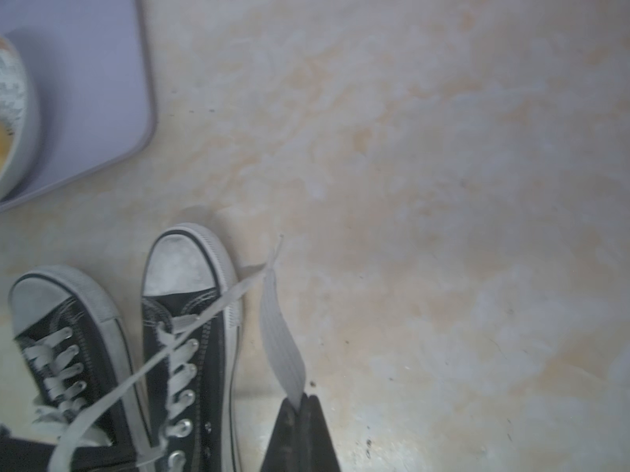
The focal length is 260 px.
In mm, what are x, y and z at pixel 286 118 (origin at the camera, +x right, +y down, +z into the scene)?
(-26, -96, 236)

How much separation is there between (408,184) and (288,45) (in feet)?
0.528

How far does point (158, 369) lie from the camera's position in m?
0.187

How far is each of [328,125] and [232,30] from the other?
137mm

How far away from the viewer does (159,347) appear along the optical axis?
18.9cm

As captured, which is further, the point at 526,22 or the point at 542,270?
the point at 526,22

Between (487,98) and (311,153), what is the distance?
0.135m

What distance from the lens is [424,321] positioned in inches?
7.67

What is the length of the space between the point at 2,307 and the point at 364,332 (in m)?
0.401

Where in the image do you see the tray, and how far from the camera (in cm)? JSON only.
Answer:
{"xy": [111, 103], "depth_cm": 27.3}

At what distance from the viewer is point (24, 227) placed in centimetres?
28.3

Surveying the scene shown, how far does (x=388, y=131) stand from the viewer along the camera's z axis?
21.8 cm

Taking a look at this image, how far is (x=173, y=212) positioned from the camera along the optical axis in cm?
24.8

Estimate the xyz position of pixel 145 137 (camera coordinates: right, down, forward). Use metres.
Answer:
(-0.171, -0.091, 0.259)

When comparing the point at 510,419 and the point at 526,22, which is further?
the point at 526,22

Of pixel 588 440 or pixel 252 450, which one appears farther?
pixel 252 450

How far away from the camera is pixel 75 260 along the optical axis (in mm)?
265

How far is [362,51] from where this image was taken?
23.0 centimetres
